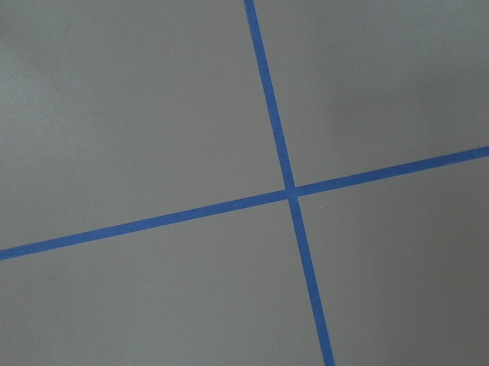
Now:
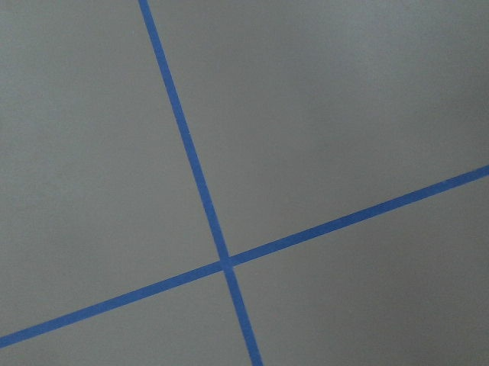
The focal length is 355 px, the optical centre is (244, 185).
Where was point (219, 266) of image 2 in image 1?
[284, 195]
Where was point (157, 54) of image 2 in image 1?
out of view
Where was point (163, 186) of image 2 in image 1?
[236, 109]
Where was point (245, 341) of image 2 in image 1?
[302, 269]
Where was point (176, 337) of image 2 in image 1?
[235, 256]
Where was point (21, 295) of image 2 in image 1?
[87, 198]
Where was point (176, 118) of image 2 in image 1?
[256, 41]
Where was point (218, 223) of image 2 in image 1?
[288, 153]
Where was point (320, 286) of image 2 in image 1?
[382, 226]
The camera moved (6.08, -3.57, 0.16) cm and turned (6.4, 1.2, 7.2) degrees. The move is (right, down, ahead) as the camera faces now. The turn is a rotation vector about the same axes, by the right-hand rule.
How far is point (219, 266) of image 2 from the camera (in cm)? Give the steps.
Same point in image 1: (284, 195)
Lens distortion: small
Corrected for the turn = (284, 195) rotated by (-6.4, -1.2, -7.2) degrees = (280, 230)
Shift in x = 280 - 219 = 61 px
Pixels from centre = 280 - 244 = 36 px
Depth = (focal length · move right - pixels from centre · move ahead) / shift = (355 · 6.08 - 36 · 0.16) / 61 = (2158.4 - 5.76) / 61 = 2152.64 / 61 = 35.3 cm
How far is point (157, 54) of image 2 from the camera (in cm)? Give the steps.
Same point in image 1: out of view, so can't triangulate
Estimated depth ≈ 38.9 cm
